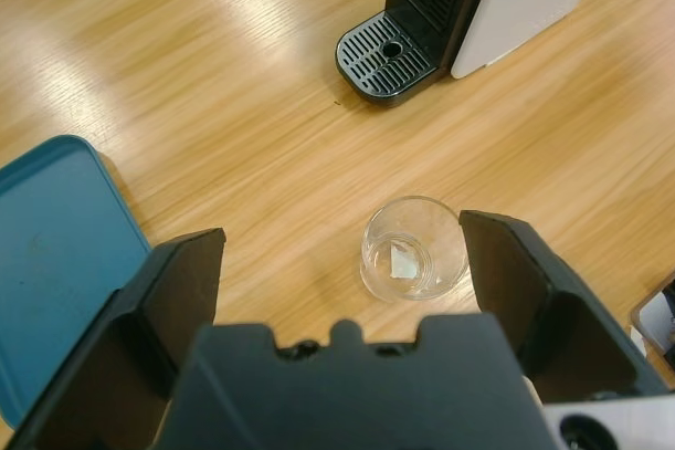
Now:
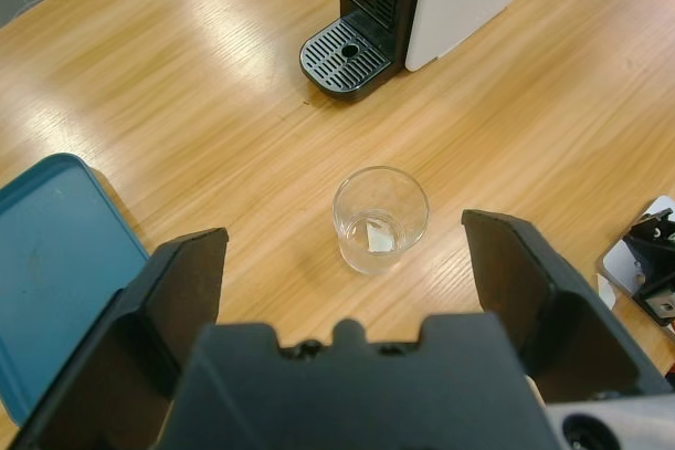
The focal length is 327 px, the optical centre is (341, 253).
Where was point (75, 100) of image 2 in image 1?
[87, 74]
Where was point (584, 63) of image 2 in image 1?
[643, 89]
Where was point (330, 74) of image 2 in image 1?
[368, 75]
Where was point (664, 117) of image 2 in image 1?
out of view
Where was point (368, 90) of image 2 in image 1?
[407, 95]
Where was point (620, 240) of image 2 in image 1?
[659, 292]
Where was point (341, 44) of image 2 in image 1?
[383, 41]
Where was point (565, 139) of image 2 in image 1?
[614, 173]
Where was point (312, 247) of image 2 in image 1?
[330, 265]
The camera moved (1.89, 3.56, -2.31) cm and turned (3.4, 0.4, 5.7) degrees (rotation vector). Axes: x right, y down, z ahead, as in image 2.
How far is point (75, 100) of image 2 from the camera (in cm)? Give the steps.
Match in image 1: (87, 74)
Lens distortion: small
With the camera's turn undone = (87, 74) rotated by (-3.4, -0.4, -5.7) degrees = (75, 123)
Parallax in y = 123 - 100 = 23 px
Pixels from centre = 123 - 253 = -130 px
Depth = (focal length · move down - pixels from centre · move ahead) / parallax = (327 · 3.56 - (-130) · (-2.31)) / 23 = (1164.12 - 300.3) / 23 = 863.82 / 23 = 37.6 cm
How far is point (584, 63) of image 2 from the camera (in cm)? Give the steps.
Match in image 1: (643, 89)
Lens distortion: too large to triangulate
Depth by eye ≈ 37.6 cm
